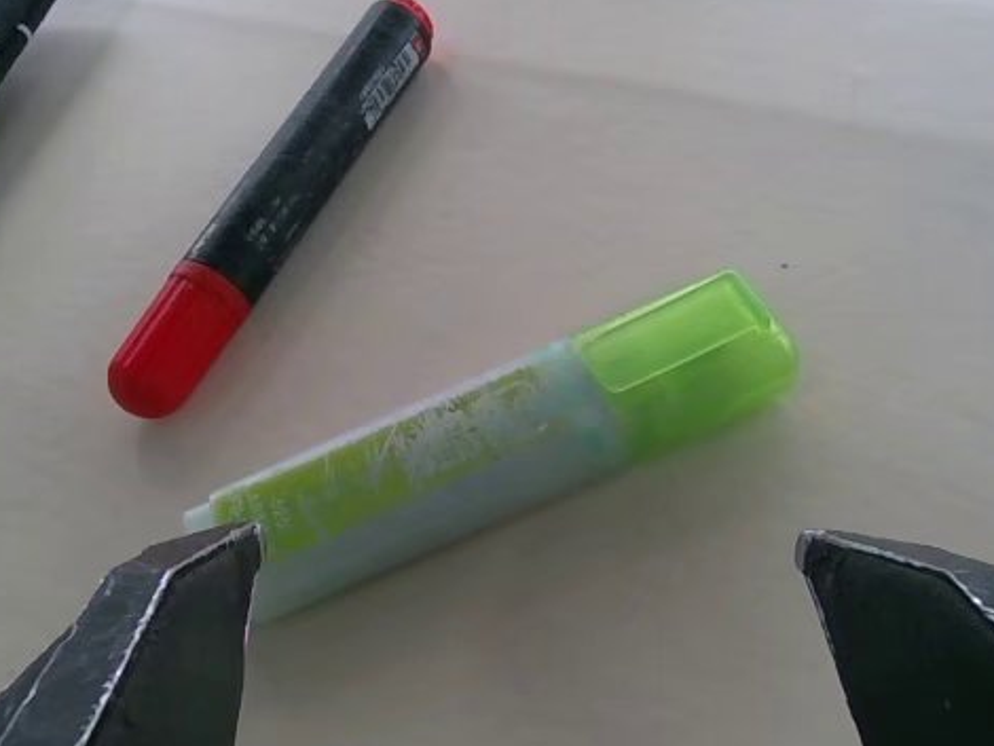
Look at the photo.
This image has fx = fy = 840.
To check whether a tray fits between them, you run a ruler from the red marker at (210, 292) toward the small white label at (379, 91). Which way in the picture does it point, right or left?
right
Calling sorted(objects, key=lambda o: o.y) on pixel coordinates with y pointing down, which is first, the red marker at (210, 292) or the small white label at (379, 91)?
the small white label
Suppose a camera move to centre the red marker at (210, 292) is too small. Which side of centre will the red marker at (210, 292) still be on, right or left?
left
Rotate this picture by 180°. Which side is the highlighter at (646, 381) on relative to the small white label at (379, 91), left or right?
left
